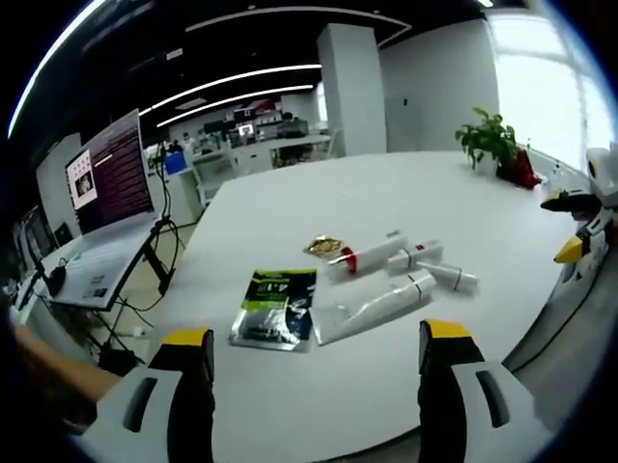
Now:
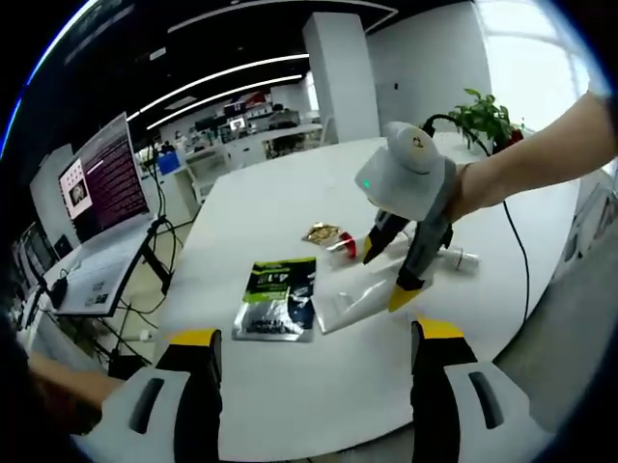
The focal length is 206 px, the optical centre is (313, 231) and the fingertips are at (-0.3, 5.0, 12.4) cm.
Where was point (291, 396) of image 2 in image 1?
[285, 404]
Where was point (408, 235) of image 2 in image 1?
[408, 253]
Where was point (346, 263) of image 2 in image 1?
[345, 278]
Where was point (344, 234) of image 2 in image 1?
[345, 249]
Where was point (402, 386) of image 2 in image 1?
[400, 397]
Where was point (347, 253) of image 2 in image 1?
[347, 267]
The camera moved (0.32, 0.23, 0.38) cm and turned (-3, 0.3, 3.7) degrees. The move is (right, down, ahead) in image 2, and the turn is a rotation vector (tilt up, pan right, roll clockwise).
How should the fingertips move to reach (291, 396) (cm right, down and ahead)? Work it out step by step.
Same point in image 1: (285, 404)
Lens distortion: too large to triangulate
Depth by eye ~ 17.5 cm
Right of the camera ~ -2.5 cm
Down from the camera ~ 18.6 cm
Offset = (right, down, depth) - fingertips = (-2.5, 18.6, 17.5) - (-0.3, 5.0, 12.4) = (-2.2, 13.6, 5.1) cm
Between the fingers? no
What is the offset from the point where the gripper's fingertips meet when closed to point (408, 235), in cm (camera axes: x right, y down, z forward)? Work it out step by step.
Same point in image 1: (408, 253)
Lens distortion: small
With the camera's turn undone = (408, 253) rotated by (3, -0.3, -3.7) degrees = (407, 236)
Disparity in x = 407 - 408 = -1 px, too small to triangulate
Depth by eye ~ 32.2 cm
Right of the camera ~ 16.1 cm
Down from the camera ~ 0.7 cm
Offset = (right, down, depth) - fingertips = (16.1, 0.7, 32.2) - (-0.3, 5.0, 12.4) = (16.4, -4.3, 19.8) cm
Between the fingers? no
